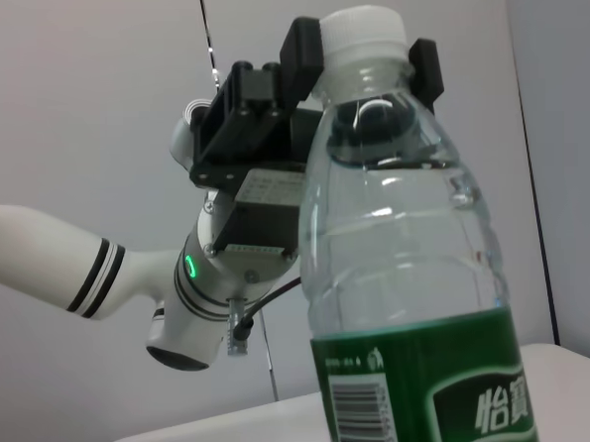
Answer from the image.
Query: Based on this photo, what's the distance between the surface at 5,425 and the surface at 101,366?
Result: 13.1cm
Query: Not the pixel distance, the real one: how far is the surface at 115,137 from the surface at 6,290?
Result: 22.4cm
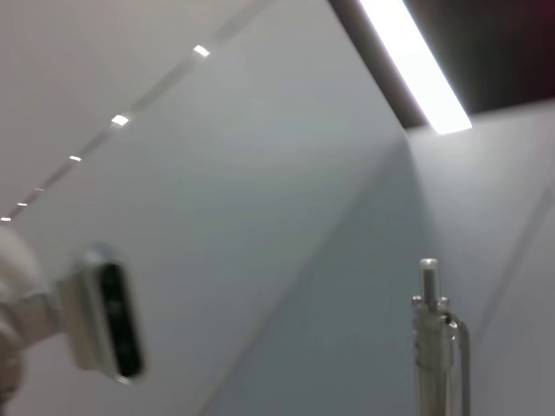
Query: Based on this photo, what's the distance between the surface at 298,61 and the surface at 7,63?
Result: 46.4cm
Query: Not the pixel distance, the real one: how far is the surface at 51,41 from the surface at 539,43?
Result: 221.1cm
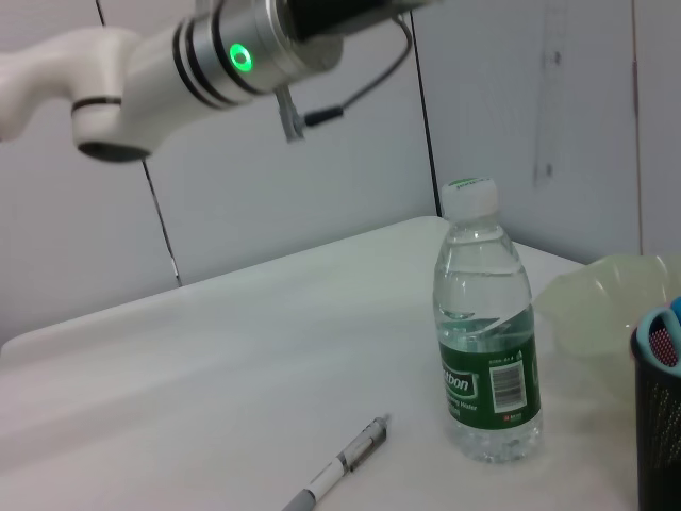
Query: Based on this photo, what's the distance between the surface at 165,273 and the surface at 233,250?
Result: 9.4cm
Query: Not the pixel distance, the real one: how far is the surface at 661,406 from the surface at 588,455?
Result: 11.5cm
